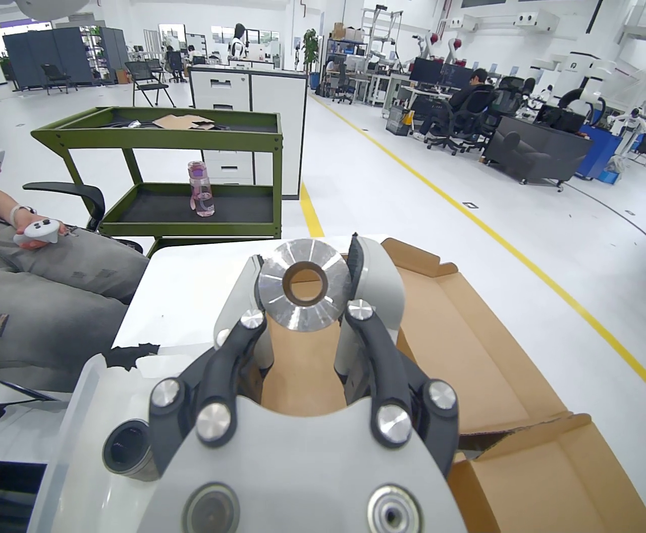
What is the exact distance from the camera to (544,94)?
2.795m

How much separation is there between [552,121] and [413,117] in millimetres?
1843

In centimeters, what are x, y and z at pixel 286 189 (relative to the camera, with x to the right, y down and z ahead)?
(-25.3, -55.3, 197.3)

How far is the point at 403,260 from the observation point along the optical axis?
1.680 ft

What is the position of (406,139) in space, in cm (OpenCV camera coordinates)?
(148.7, -195.7, 395.0)

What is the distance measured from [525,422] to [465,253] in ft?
4.999

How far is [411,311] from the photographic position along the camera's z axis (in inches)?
15.77

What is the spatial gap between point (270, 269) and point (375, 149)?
365.3 cm

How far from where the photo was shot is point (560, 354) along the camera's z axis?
1.084m

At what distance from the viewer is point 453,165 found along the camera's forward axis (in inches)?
124.10

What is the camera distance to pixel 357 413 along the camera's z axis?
6.0 cm

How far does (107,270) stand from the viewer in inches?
22.27

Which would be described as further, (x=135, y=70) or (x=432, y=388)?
(x=135, y=70)

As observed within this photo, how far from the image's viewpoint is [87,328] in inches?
18.11

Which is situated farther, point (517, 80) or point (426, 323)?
point (517, 80)

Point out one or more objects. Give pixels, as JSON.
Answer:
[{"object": "ring", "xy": [304, 291]}]

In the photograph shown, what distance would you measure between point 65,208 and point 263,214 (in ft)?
5.642

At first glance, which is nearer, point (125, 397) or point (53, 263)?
point (125, 397)
